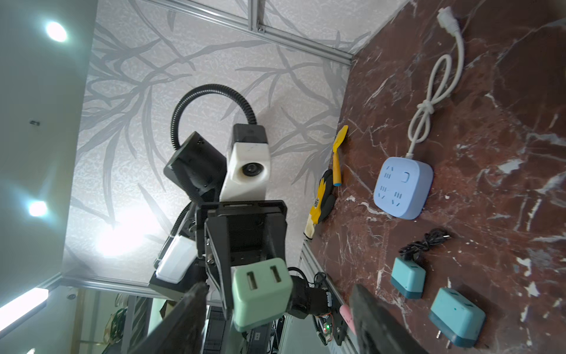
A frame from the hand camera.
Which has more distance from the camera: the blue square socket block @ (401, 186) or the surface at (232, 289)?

The blue square socket block @ (401, 186).

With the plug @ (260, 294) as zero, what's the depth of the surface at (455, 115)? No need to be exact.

0.18 m.

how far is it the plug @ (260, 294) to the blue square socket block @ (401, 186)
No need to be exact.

0.32 m.

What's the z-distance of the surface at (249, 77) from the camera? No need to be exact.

0.79 m.

